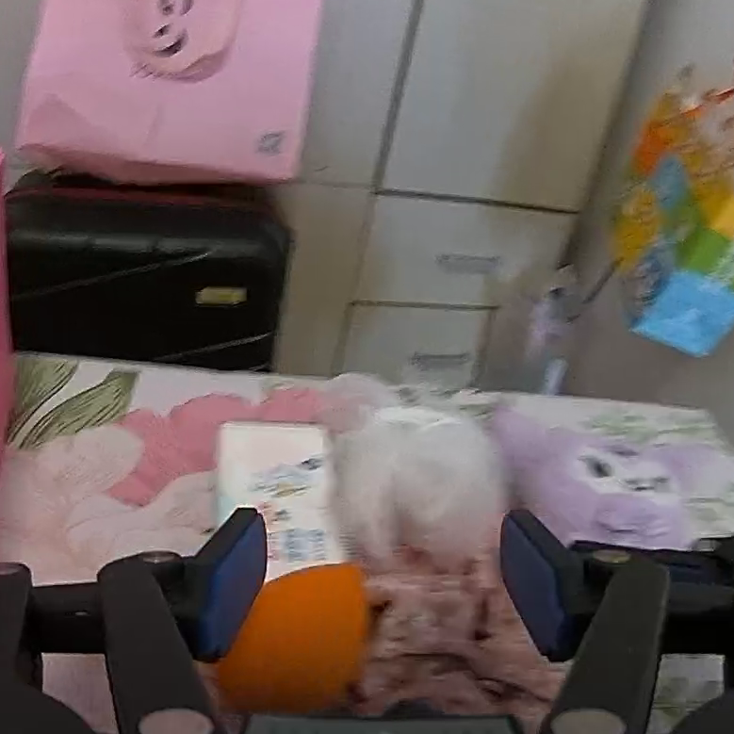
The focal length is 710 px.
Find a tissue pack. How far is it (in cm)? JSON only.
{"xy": [278, 475], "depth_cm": 24.7}
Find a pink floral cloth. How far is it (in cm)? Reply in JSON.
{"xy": [445, 626], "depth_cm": 19.8}
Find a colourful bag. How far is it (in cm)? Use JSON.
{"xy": [707, 251], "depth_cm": 64.0}
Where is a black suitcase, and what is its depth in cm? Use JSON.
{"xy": [142, 285], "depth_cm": 70.8}
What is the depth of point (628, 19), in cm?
89.0
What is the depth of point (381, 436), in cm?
24.2
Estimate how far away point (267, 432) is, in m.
0.27
